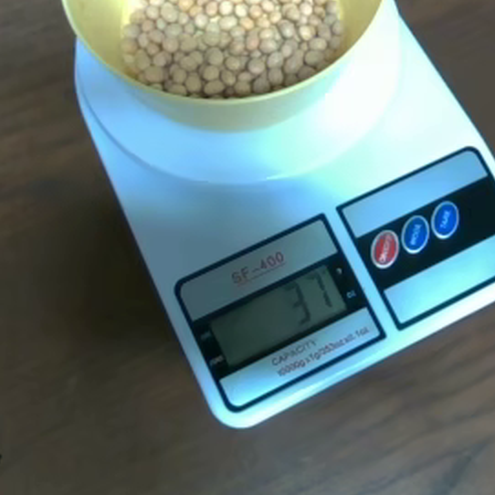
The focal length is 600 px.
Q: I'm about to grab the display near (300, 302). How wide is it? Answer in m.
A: 0.020 m
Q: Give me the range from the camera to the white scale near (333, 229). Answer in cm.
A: 24.2 cm
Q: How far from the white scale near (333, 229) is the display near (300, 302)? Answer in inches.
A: 1.3 in
